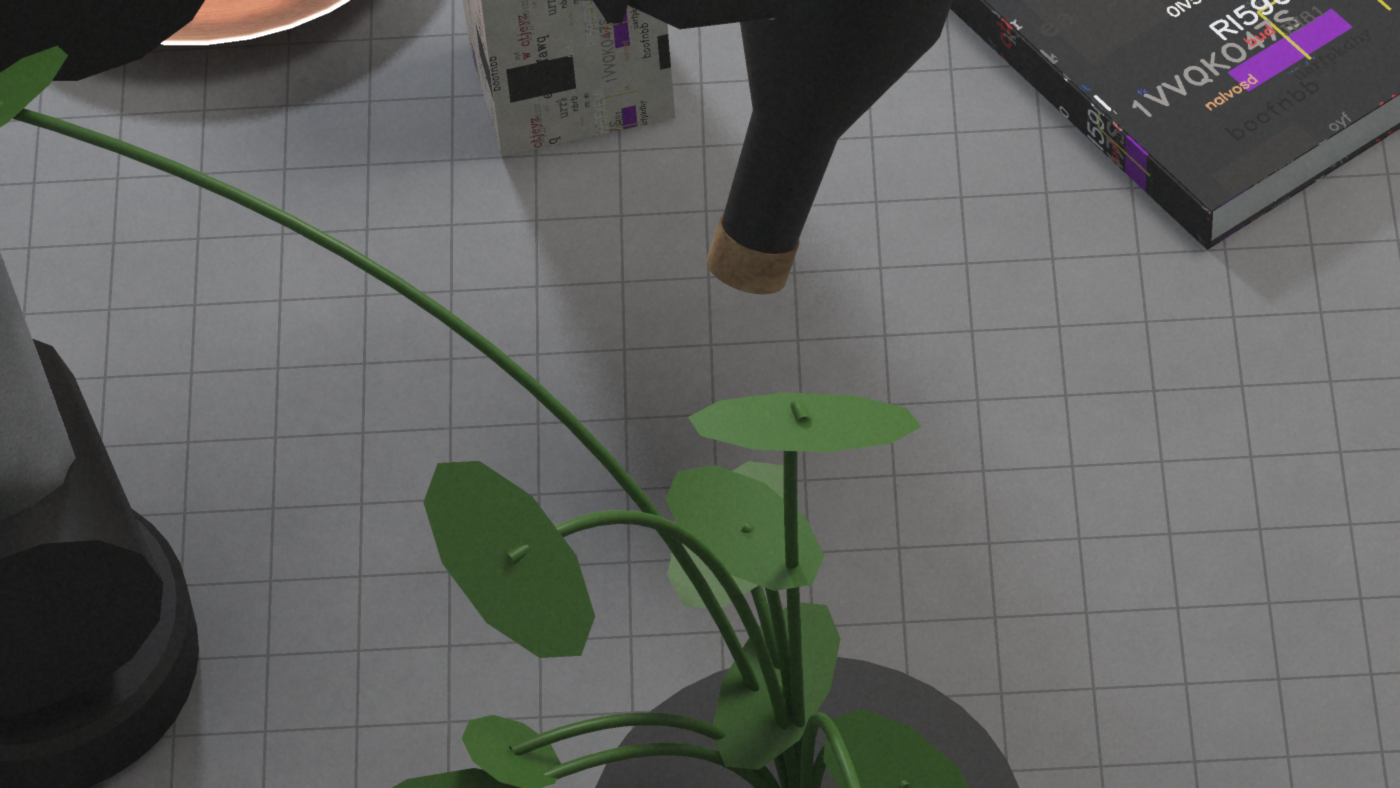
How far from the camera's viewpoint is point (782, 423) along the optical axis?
1.27 meters

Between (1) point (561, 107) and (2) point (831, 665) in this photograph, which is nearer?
(2) point (831, 665)

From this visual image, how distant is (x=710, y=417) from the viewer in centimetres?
128.2

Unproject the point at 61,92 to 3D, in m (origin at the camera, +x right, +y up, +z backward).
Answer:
(-0.261, 0.123, -1.908)

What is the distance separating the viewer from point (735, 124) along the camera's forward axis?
1.88m

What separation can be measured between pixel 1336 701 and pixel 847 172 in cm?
31.1

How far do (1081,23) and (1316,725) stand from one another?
331mm

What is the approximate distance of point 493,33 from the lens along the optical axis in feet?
5.96

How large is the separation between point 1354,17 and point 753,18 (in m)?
0.42

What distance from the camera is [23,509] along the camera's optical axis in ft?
5.28

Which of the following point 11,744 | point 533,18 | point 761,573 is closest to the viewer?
point 761,573

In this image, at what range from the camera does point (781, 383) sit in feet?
5.90

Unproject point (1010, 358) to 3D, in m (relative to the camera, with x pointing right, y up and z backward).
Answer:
(0.120, 0.014, -1.800)

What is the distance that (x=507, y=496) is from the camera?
1290mm

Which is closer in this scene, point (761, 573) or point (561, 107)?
point (761, 573)

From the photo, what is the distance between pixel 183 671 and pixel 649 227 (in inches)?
10.89

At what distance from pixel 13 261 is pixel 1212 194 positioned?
474 millimetres

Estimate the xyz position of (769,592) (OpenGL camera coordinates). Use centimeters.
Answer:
(2.1, -6.0, -141.2)

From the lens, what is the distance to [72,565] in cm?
161.4

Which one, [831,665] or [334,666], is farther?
[334,666]

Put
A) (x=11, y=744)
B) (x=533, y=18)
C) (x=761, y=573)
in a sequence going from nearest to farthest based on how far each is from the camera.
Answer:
(x=761, y=573) → (x=11, y=744) → (x=533, y=18)

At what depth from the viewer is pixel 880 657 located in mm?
1719

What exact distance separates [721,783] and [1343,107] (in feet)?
1.51
